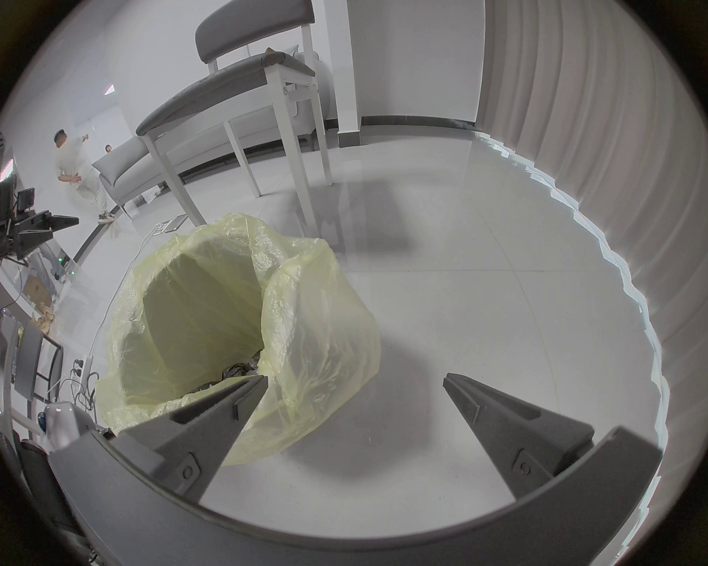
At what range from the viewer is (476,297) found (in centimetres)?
37.9

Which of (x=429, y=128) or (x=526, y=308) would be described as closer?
(x=526, y=308)

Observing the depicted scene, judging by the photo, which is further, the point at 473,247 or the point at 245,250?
the point at 473,247

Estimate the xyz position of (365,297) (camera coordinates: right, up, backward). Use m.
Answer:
(0.025, -0.029, -0.414)

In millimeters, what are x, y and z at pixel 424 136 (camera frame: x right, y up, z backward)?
(542, 1122, -1183)

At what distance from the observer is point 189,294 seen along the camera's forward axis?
0.680 feet

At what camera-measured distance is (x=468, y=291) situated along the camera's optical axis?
0.39 meters

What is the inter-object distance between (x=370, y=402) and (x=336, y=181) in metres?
0.79

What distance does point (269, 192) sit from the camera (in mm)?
773

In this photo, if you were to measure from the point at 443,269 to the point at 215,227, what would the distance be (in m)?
0.45

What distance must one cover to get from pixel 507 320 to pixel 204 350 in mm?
568

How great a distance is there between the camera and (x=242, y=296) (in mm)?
243

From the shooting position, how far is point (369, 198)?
2.121 feet

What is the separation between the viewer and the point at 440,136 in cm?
119.7

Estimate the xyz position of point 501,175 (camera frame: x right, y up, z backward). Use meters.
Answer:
(0.770, 0.562, -0.758)

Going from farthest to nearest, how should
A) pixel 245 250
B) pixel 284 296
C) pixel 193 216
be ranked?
1. pixel 193 216
2. pixel 245 250
3. pixel 284 296

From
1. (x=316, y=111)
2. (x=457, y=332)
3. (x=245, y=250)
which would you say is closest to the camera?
(x=245, y=250)

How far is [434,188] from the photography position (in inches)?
26.33

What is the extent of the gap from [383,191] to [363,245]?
1.005 feet

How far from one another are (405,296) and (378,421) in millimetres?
247

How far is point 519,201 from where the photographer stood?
60.9 centimetres

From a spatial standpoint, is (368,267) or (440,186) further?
(440,186)

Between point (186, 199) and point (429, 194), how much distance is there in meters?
0.77
